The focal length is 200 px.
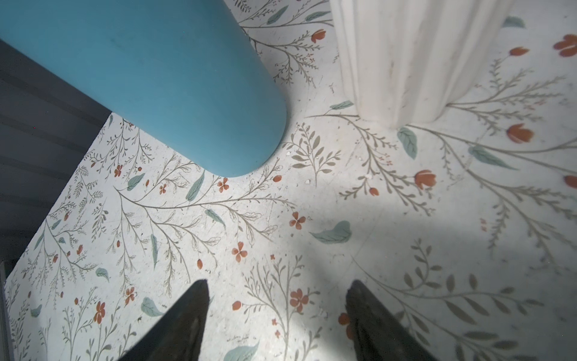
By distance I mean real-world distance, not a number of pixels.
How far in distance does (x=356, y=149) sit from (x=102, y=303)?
0.292m

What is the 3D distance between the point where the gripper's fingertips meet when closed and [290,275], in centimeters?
5.3

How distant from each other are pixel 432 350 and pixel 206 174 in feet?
0.675

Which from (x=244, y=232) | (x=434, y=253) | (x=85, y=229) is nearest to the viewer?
(x=434, y=253)

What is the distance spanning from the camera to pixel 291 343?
0.130 m

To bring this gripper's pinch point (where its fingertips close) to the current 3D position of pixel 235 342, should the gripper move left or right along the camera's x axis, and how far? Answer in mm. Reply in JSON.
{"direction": "left", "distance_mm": 30}

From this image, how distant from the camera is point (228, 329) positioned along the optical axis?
0.150 metres

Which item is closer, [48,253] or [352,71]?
[352,71]

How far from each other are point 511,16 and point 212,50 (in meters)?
0.200

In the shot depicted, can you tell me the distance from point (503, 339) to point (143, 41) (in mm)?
203

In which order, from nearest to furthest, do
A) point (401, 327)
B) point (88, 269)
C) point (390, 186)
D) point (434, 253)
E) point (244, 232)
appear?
1. point (401, 327)
2. point (434, 253)
3. point (390, 186)
4. point (244, 232)
5. point (88, 269)

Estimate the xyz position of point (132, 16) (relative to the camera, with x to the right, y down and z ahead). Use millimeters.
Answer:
(-55, -57, 77)

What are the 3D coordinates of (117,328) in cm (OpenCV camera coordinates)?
(-15.5, 13.8, 19.5)

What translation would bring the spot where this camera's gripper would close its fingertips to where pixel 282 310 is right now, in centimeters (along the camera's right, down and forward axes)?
(0.4, 3.6, 4.5)

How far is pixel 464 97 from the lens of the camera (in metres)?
0.133

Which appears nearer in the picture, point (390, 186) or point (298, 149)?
point (390, 186)

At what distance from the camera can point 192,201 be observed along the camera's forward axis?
0.207 metres

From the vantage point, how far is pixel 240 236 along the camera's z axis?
0.561 feet

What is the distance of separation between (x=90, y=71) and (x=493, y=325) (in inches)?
8.45

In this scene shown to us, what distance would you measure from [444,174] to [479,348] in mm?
83

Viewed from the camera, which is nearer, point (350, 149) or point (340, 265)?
point (340, 265)

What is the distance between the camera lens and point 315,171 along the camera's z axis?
161mm

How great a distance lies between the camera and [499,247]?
4.13 inches

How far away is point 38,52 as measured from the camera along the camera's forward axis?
79 millimetres

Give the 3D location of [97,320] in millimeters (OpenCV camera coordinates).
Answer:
(-187, 141, 209)

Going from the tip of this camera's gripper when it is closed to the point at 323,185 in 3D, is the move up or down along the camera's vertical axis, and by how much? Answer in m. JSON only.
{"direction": "up", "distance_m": 0.044}

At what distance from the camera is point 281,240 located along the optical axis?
0.509 feet
